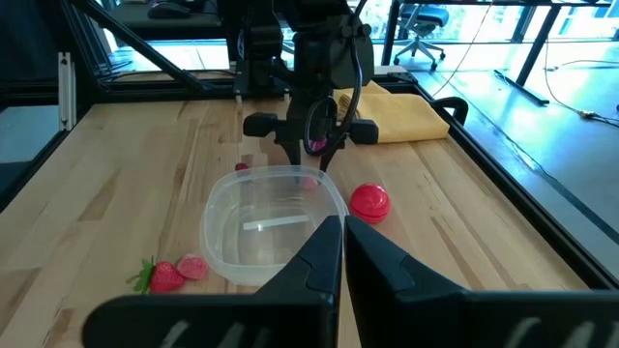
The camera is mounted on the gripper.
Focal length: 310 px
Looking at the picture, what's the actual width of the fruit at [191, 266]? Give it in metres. I'd say 0.035 m.
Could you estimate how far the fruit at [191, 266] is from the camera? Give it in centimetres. 35.6 cm, roughly.
